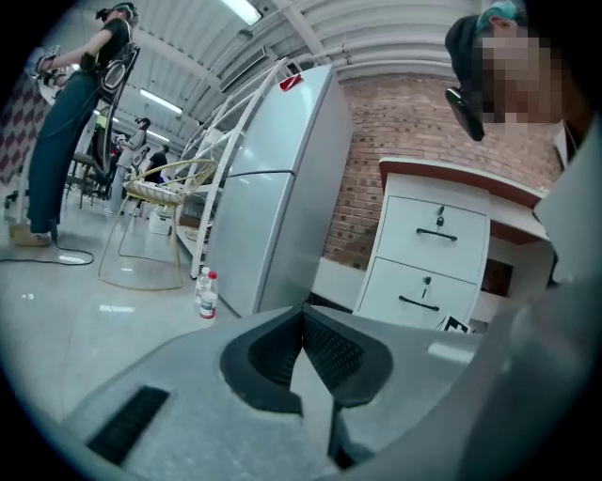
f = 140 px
Q: I'd like the distance from the camera to pixel (240, 246). Give it in metres.
A: Roughly 0.599 m.
Q: I'd like the distance from the camera to pixel (254, 133). Give it in metres.
A: Roughly 0.706 m.
Q: I'd like the distance from the camera to pixel (429, 264). Give it in metres.
A: Roughly 0.291 m.
Q: I'd like the distance from the camera to pixel (425, 220). Give it in metres.
A: Roughly 0.309 m.
